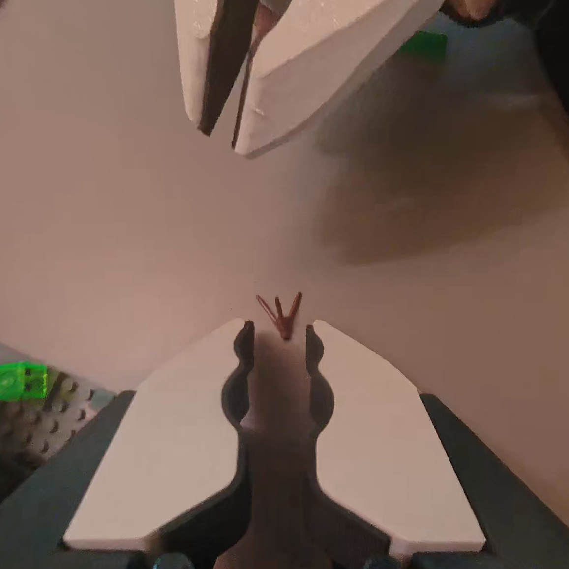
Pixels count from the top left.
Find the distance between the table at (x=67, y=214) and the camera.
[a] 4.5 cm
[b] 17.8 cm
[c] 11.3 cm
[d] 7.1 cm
[b]
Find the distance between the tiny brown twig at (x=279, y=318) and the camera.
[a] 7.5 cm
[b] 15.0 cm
[b]
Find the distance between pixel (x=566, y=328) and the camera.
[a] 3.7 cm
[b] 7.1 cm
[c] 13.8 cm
[c]
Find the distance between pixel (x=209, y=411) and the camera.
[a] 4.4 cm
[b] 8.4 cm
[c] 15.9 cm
[b]
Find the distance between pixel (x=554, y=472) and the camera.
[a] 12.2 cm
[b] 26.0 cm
[a]
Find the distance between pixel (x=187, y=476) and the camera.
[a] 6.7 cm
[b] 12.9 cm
[a]
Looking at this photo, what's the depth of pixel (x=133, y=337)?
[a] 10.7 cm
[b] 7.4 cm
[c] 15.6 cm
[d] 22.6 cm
[c]
